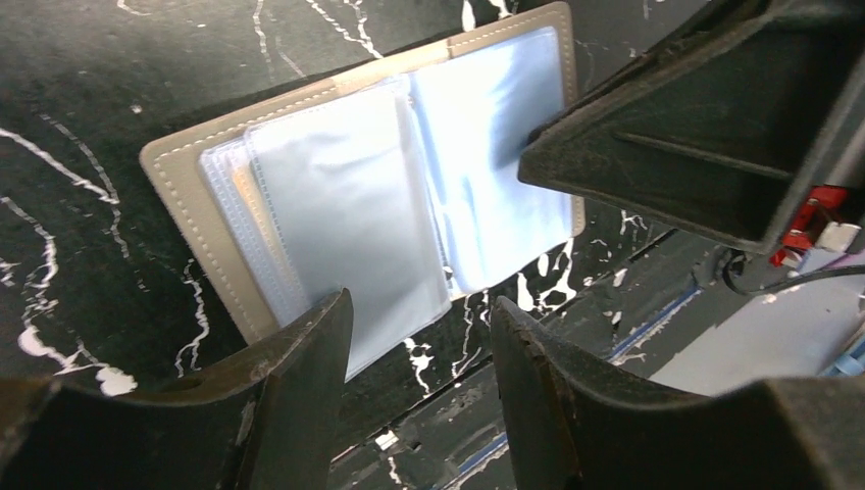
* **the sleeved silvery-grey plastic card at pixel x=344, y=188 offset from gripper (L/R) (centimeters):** 2.5 to the left
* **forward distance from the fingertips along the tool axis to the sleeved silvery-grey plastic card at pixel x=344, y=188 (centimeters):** 3.0
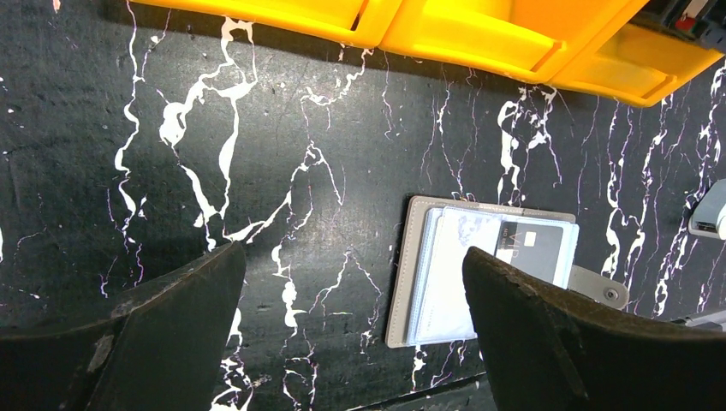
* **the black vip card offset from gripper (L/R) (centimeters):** 13.3 to the right
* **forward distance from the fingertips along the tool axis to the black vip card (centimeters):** 7.6
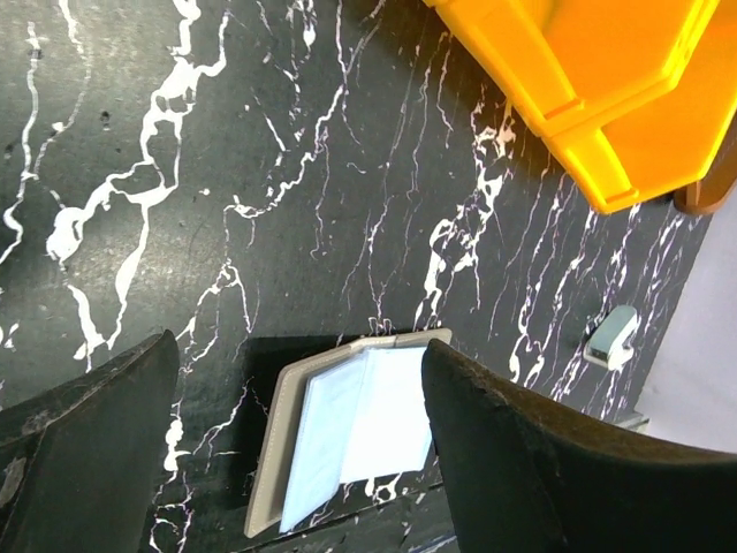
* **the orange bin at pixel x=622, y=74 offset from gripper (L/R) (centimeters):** 17.3 to the right
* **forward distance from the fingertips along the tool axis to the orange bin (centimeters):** 17.2
